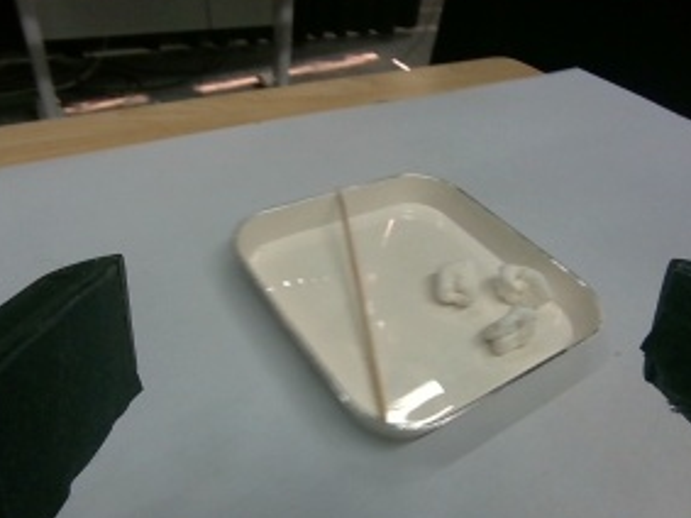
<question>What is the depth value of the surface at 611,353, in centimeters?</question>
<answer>about 26.7 cm</answer>
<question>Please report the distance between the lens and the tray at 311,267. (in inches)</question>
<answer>about 11.3 in</answer>
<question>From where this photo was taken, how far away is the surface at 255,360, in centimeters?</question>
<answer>about 23.7 cm</answer>
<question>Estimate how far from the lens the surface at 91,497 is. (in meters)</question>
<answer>about 0.183 m</answer>
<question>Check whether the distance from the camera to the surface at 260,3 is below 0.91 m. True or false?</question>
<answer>false</answer>
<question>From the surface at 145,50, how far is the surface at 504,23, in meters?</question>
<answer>about 1.389 m</answer>
